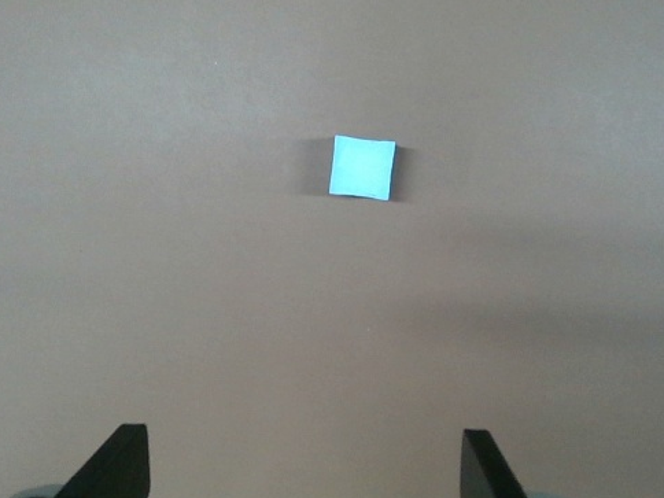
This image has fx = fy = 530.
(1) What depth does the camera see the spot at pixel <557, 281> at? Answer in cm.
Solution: 60.8 cm.
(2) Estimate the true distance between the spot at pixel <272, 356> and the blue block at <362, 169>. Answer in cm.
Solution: 25.4 cm.
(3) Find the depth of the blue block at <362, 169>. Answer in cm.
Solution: 54.0 cm.
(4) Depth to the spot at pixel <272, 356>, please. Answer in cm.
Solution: 64.1 cm.
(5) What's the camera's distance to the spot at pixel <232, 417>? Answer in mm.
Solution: 656 mm.
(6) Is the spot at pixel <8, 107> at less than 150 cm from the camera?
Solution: Yes.
